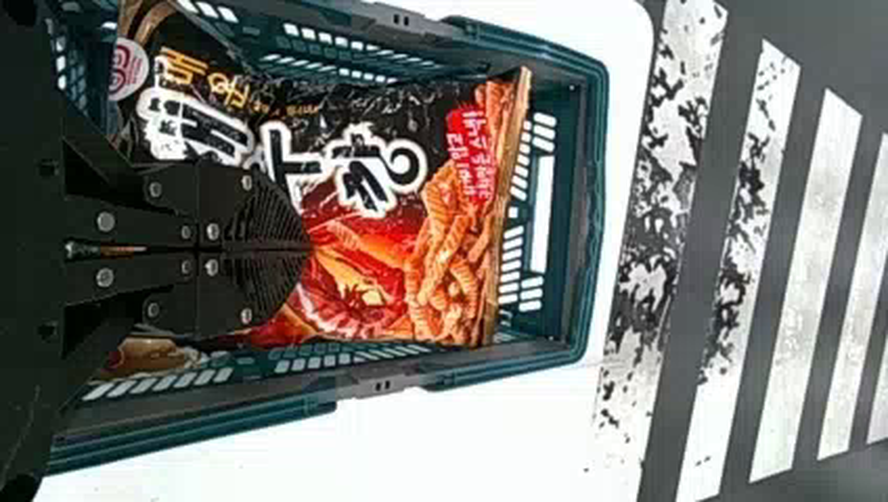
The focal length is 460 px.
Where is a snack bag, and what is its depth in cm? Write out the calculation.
Position in the image: (392, 155)
Edge pixels: (392, 337), (395, 86)
Size in pixels = sqrt((395 - 392)^2 + (337 - 86)^2) = 251 px
Physical size: about 15.2 cm
Depth = focal length * physical size / size in pixels = 460 * 15.2 / 251 = 27.9 cm
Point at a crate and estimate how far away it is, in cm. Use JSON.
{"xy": [357, 42], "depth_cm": 24.6}
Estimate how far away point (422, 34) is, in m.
0.239
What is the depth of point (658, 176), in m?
1.821
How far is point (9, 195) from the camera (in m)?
0.115
